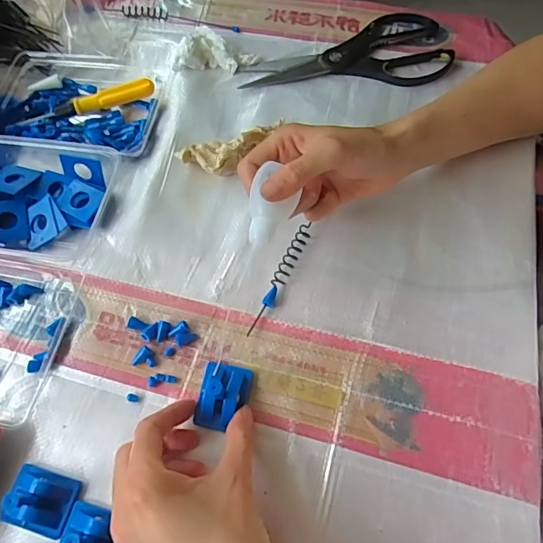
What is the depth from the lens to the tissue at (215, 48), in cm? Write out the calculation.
Opposite edges: (175, 50), (259, 58)
Real span across the view ≈ 9.1 cm
Apparent span = √((259 - 175)² + (58 - 50)²) = 84 px
Focal length ≈ 470 px
Distance from the camera = focal length × real span / apparent span = 470 × 9.1 / 84 = 50.9 cm
